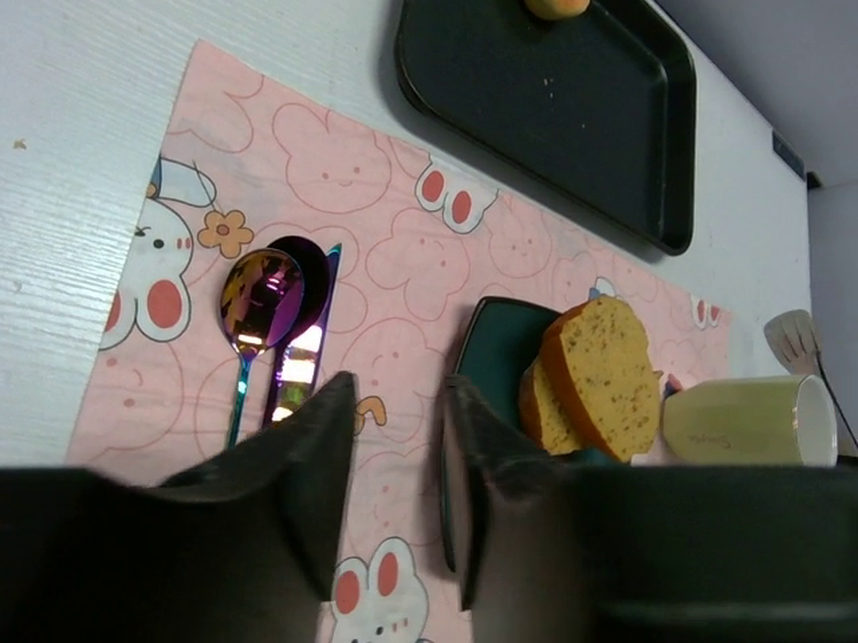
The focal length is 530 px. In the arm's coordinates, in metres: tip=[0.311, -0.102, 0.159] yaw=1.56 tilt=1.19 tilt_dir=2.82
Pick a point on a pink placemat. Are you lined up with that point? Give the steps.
Pink placemat: pixel (260, 166)
Going straight down, the gripper lands at: (237, 404)
Offset right in the picture ≈ 0.002 m
Offset up in the picture ≈ 0.127 m
Picture right, in the arm's axes = (cos(yaw), sin(yaw)) = (cos(1.56), sin(1.56)) = (0.011, 1.000)
Picture up, in the arm's axes = (-sin(yaw), cos(yaw)) = (-1.000, 0.011)
Move = offset right * picture right + offset up * picture up = 0.002 * (0.011, 1.000) + 0.127 * (-1.000, 0.011) = (-0.127, 0.003) m
Goal = tip + move = (0.311, -0.102) + (-0.127, 0.003) = (0.184, -0.099) m
Length of the move = sqrt((-0.127)^2 + 0.003^2) = 0.127 m
Lined up (within 0.02 m)? 0.127 >= 0.02, so no
